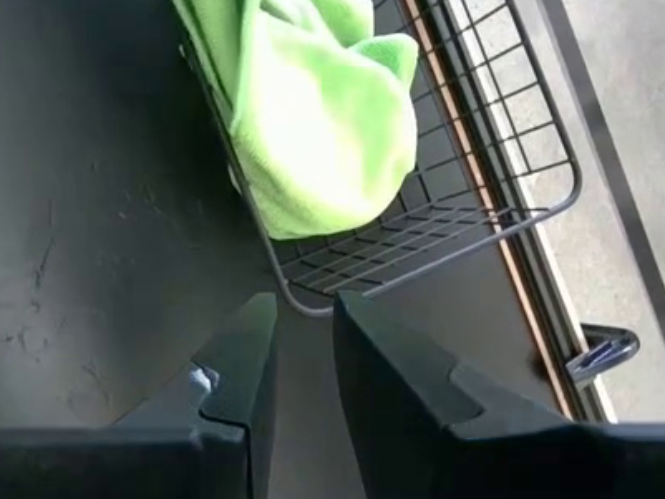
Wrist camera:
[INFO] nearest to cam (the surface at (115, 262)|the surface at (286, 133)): the surface at (286, 133)
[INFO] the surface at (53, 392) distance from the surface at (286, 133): 23.9 cm
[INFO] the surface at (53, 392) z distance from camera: 35.5 cm
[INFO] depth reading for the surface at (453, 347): 47.6 cm
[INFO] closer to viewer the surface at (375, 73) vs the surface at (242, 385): the surface at (242, 385)
